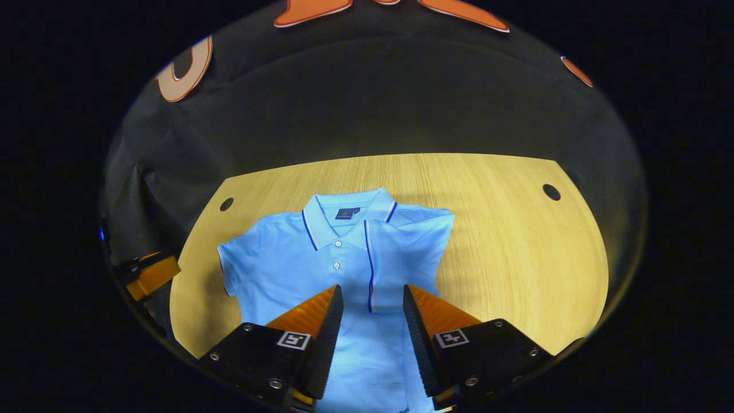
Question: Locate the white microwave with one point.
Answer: not visible

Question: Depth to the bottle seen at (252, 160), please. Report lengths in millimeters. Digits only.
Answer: can't see any bottle

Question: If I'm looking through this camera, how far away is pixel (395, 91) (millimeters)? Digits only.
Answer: 247

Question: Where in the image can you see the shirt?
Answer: (298, 269)

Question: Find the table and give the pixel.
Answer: (516, 241)

